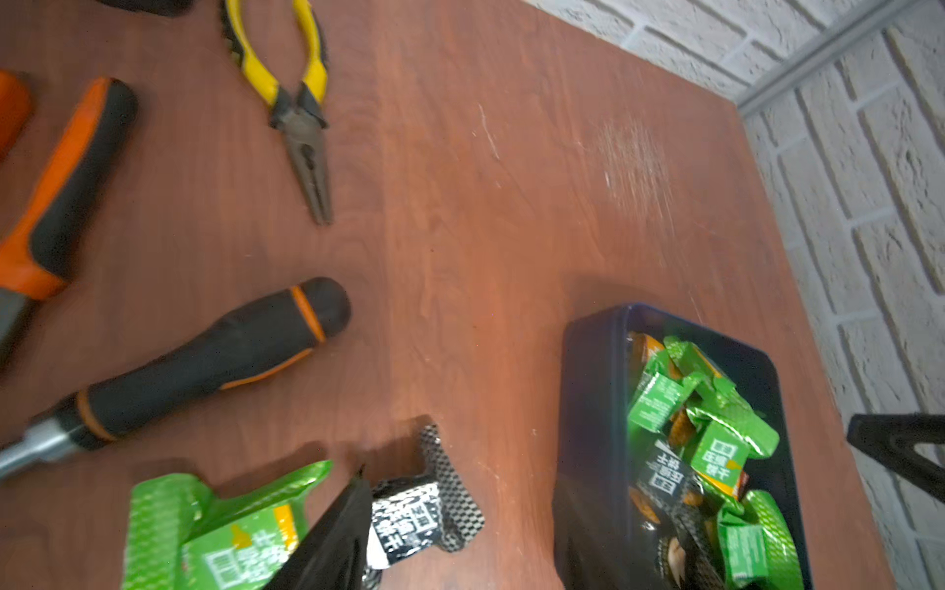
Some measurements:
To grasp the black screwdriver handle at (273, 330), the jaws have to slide left.
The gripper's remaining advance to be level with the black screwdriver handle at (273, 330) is 7.5 centimeters.
